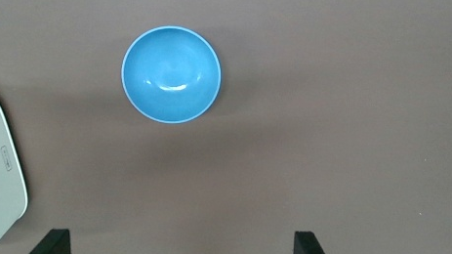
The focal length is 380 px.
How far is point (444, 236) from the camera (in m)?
0.65
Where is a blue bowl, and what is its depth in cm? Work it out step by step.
Position in the image: (171, 67)
Edge pixels: (122, 74), (221, 74)
Span in the image = 221 - 122 = 99 px
Actual span ≈ 13.4 cm
Depth = focal length · actual span / span in the image = 380 · 13.4 / 99 = 51.4 cm
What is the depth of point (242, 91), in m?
0.57
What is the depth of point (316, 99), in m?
0.58
